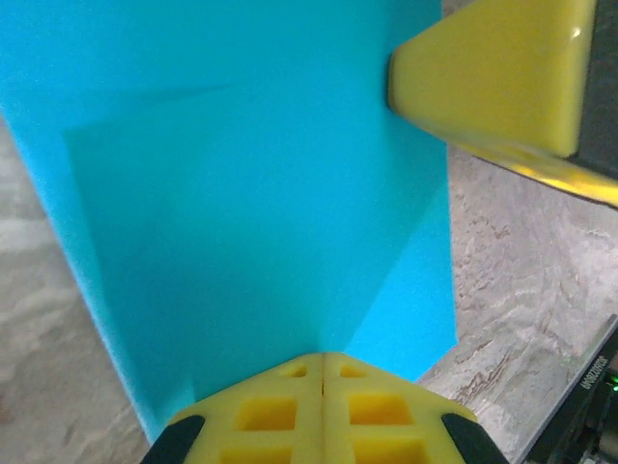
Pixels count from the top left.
Quick one: depth of the spot at pixel 390,404? Tell me briefly.

7.1cm from the camera.

Could you estimate how far the spot at pixel 381,178 is from the camera? Answer in a sentence.

Its depth is about 9.3cm.

does the spot at pixel 423,123 exceed 5cm in distance from the camera

Yes.

What's the distance to the spot at pixel 552,304 from the camera position? Tell me briefly.

Looks like 20.3cm.

If I'm looking through this camera, how far away is the spot at pixel 235,418? Tell me briefly.

Somewhere near 6.5cm.

